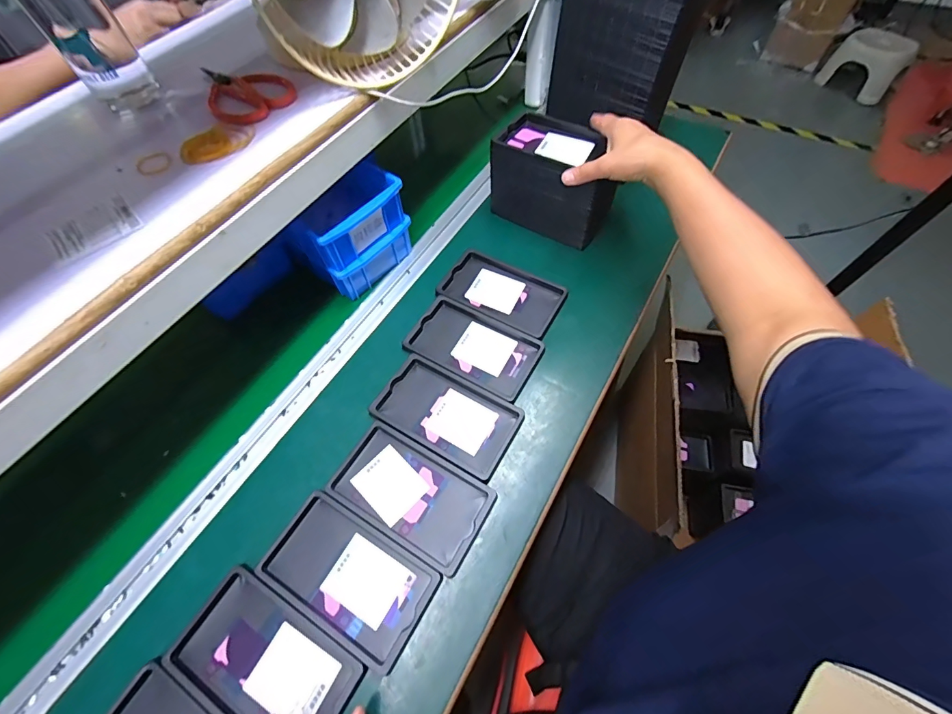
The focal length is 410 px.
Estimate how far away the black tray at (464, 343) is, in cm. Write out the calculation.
Endpoints: (421, 318), (530, 374)
True span ≈ 15.7 cm
Span in the image = √((530 − 421)² + (374 − 318)²) = 123 px
Depth = focal length × true span / span in the image = 410 × 15.7 / 123 = 52.3 cm
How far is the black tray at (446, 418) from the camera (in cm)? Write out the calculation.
Endpoints: (391, 380), (507, 449)
True span ≈ 15.7 cm
Span in the image = √((507 − 391)² + (449 − 380)²) = 135 px
Depth = focal length × true span / span in the image = 410 × 15.7 / 135 = 47.7 cm
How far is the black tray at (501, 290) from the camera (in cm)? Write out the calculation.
Endpoints: (451, 269), (555, 315)
True span ≈ 15.7 cm
Span in the image = √((555 − 451)² + (315 − 269)²) = 114 px
Depth = focal length × true span / span in the image = 410 × 15.7 / 114 = 56.5 cm
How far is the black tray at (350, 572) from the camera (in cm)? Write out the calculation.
Endpoints: (286, 530), (415, 625)
True span ≈ 15.6 cm
Span in the image = √((415 − 286)² + (625 − 530)²) = 160 px
Depth = focal length × true span / span in the image = 410 × 15.6 / 160 = 40.0 cm
